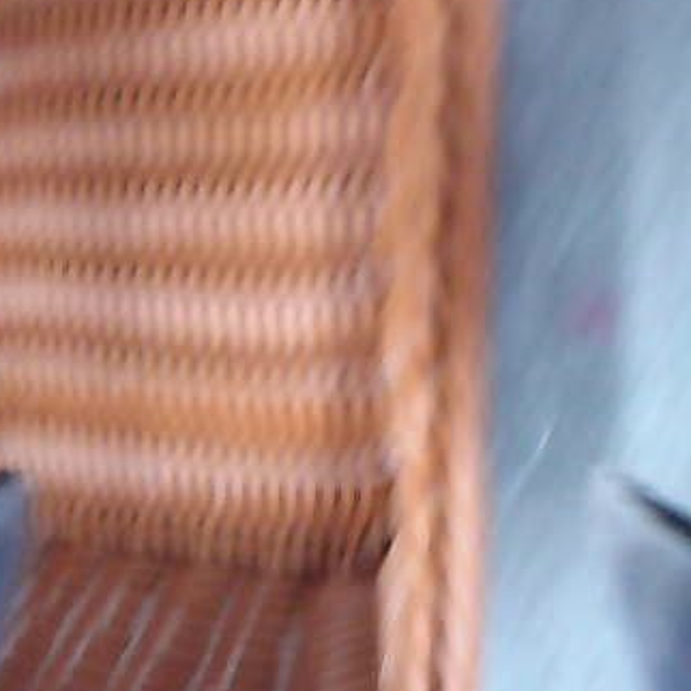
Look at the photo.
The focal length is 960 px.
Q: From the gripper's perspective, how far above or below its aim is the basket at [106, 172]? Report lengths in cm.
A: up 1.1
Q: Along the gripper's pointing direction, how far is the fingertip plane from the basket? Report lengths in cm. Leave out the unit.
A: 14.5
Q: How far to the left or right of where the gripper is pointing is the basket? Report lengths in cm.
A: left 6.1
